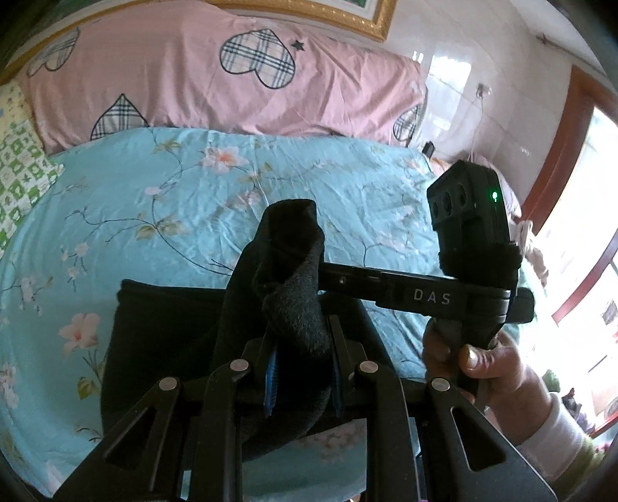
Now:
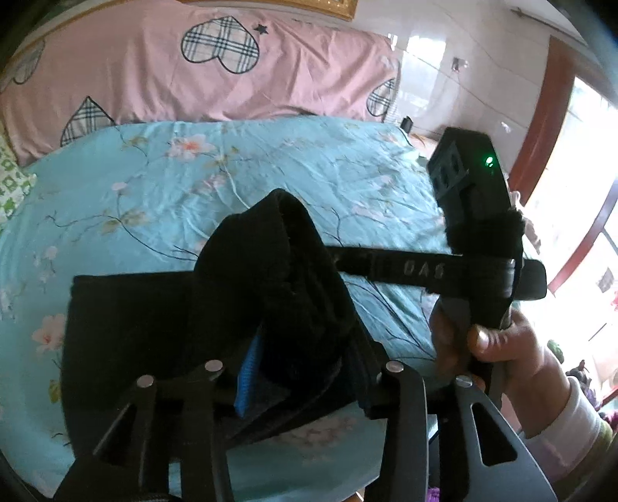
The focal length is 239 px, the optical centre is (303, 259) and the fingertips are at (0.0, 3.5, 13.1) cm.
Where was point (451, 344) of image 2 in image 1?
[445, 362]
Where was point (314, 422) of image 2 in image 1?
[335, 428]
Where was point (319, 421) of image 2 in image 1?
[339, 427]
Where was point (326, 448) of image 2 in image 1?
[343, 450]
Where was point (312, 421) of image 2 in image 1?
[334, 427]
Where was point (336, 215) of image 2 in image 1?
[363, 244]
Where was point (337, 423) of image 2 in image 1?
[354, 430]
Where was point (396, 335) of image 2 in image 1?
[409, 358]
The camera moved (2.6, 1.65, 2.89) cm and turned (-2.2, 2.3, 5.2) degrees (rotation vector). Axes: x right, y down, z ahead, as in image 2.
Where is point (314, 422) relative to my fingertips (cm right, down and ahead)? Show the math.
Match in image 1: (335, 428)
Lens distortion: too large to triangulate
Estimated depth ≈ 15.1 cm
Right of the camera ≈ 0.8 cm
Down from the camera ≈ 12.4 cm
Offset = (right, down, depth) − fingertips = (0.8, 12.4, 15.1) − (0.0, 3.5, 13.1) = (0.8, 8.9, 2.0) cm
Between the fingers? no
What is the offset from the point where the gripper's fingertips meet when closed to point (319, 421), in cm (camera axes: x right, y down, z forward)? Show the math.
Match in image 1: (339, 427)
Lens distortion: too large to triangulate
Estimated depth ≈ 15.2 cm
Right of the camera ≈ 1.2 cm
Down from the camera ≈ 12.3 cm
Offset = (right, down, depth) − fingertips = (1.2, 12.3, 15.2) − (0.0, 3.5, 13.1) = (1.2, 8.8, 2.1) cm
Between the fingers? no
